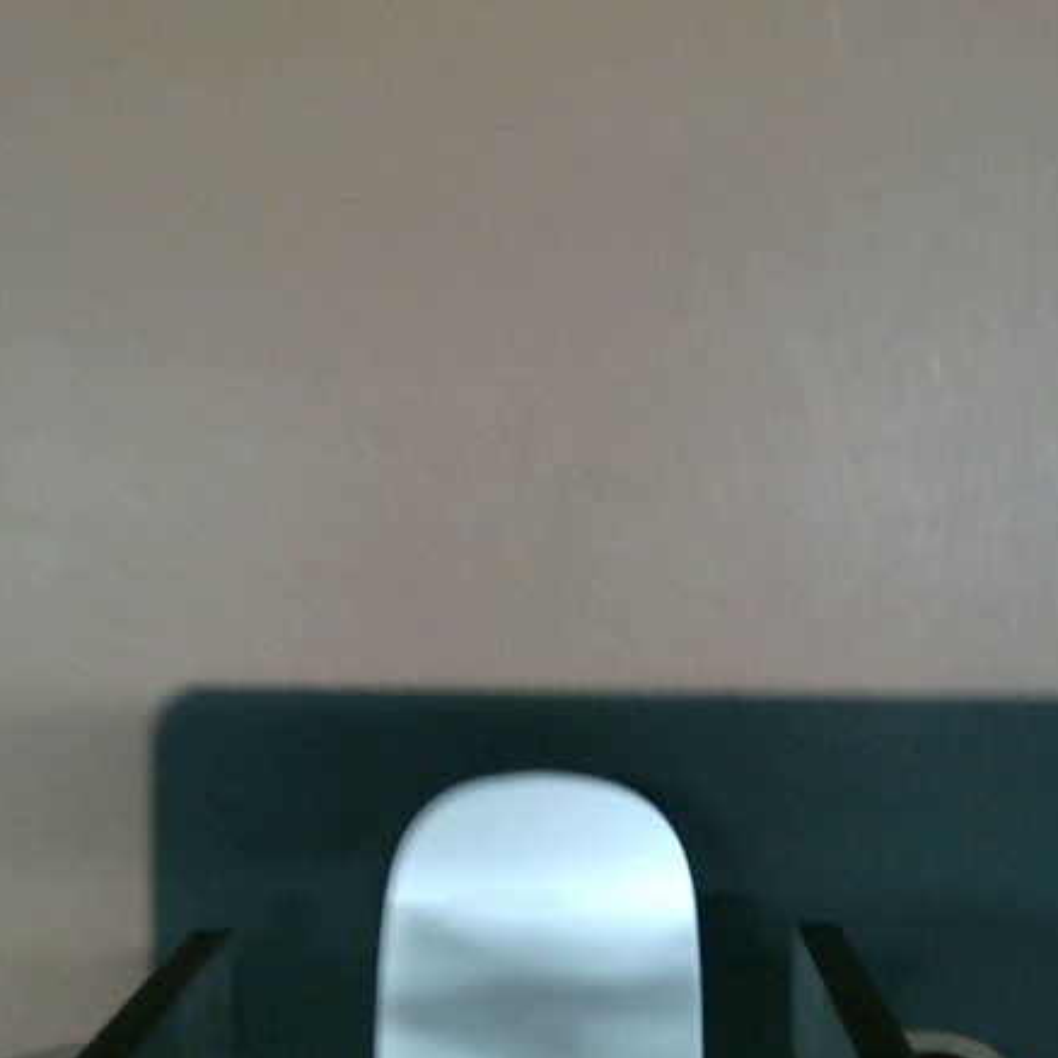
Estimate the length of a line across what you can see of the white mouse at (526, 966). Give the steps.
Physical span ~ 5.8 cm
Edge pixels: (378, 966), (701, 966)
Apparent span = 701 - 378 = 323 px
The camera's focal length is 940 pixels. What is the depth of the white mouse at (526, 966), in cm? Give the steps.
Distance from the camera = focal length * physical span / apparent span = 940 * 5.8 / 323 = 16.9 cm
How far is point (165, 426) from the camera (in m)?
0.188
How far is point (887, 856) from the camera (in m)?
0.175
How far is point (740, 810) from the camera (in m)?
0.177
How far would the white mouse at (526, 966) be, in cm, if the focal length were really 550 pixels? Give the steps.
Distance from the camera = focal length * physical span / apparent span = 550 * 5.8 / 323 = 9.9 cm
